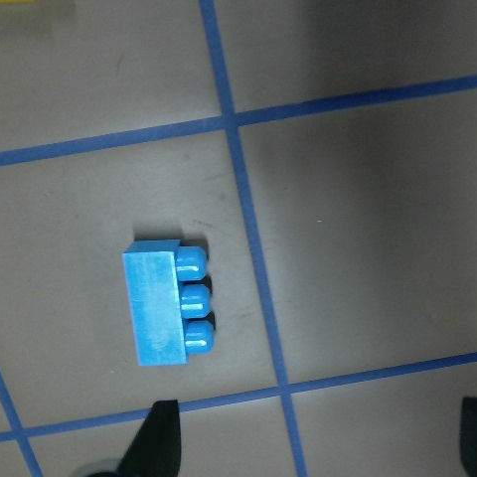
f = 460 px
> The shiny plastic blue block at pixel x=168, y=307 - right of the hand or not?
No
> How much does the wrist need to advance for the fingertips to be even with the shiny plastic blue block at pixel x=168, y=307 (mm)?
188 mm
